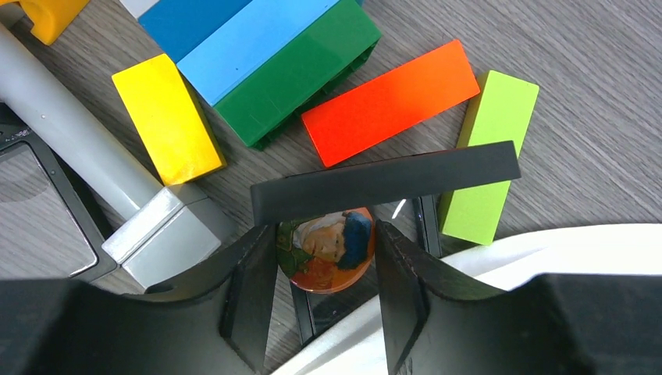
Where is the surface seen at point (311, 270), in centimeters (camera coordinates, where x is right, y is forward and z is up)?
(-0.8, 13.2, -3.2)

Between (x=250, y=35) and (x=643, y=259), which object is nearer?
(x=250, y=35)

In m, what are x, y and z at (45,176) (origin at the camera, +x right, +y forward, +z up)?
(-0.118, 0.138, 0.005)

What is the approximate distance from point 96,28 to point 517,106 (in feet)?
0.606

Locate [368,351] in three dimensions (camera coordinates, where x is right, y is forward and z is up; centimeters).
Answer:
(1.7, 14.9, -7.2)

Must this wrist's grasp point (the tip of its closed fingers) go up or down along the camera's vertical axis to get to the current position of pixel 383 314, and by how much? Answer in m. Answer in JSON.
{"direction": "down", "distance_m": 0.027}

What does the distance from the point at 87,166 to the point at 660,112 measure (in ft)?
0.856

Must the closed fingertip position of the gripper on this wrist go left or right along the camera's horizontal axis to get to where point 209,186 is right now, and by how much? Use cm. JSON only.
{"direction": "left", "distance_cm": 5.1}

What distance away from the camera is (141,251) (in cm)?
11.9

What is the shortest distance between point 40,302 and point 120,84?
0.125m

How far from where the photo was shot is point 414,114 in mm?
142

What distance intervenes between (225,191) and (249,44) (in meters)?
0.065

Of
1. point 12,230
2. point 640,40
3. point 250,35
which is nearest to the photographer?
point 250,35

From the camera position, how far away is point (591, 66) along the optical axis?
0.532 feet

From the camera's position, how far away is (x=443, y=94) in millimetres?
143

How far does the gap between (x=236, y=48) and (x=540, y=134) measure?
144mm

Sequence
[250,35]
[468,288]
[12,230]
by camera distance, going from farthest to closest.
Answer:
[12,230] → [250,35] → [468,288]

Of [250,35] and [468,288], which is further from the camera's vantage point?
[250,35]

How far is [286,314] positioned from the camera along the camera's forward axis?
6.11 inches

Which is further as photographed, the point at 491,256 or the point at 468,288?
the point at 491,256

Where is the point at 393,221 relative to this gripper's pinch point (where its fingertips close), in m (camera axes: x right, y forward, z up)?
(0.032, 0.007, 0.003)

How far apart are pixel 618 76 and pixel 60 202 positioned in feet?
0.871

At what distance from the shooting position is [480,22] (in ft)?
0.512

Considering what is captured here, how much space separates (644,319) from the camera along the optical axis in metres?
0.032

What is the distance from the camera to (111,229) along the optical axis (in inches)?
5.76

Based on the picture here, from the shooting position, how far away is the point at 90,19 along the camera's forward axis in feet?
0.462

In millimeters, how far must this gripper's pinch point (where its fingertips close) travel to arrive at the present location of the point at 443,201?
56
